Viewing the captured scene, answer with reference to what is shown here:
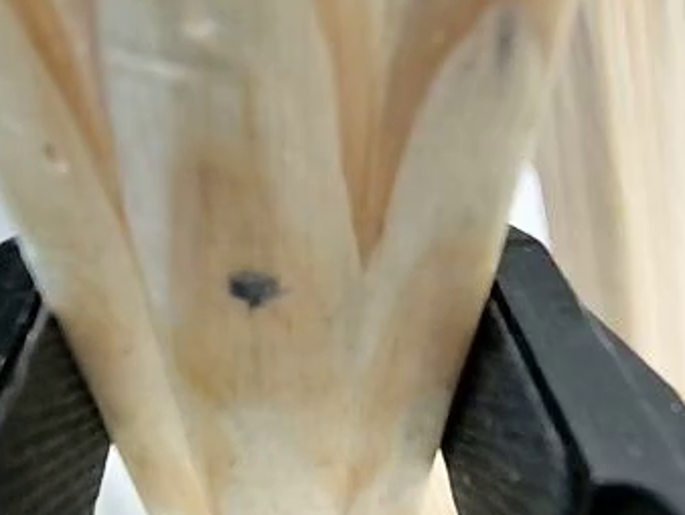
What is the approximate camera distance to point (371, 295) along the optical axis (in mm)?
59

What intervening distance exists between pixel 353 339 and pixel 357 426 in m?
0.01

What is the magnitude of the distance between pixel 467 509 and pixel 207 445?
0.03m

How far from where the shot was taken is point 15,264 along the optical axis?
0.07 metres

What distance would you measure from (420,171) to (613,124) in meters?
0.09

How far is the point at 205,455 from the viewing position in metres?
0.07

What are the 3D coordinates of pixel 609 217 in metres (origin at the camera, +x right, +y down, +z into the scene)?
(0.054, -0.009, 0.135)

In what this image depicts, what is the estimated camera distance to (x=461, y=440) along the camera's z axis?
0.08 m

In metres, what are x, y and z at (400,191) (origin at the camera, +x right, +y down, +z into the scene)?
(0.005, -0.006, 0.053)

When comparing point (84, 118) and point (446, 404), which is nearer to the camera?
point (84, 118)

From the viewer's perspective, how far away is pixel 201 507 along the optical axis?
0.08 meters

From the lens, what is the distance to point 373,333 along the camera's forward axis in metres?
0.06

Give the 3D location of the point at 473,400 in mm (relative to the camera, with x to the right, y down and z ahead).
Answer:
(14, 15, 72)

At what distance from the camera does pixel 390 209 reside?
0.177 ft

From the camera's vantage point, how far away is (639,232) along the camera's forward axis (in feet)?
0.45

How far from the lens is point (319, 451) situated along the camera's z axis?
0.242ft

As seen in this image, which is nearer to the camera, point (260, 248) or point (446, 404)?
point (260, 248)

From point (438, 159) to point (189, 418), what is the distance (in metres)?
0.04
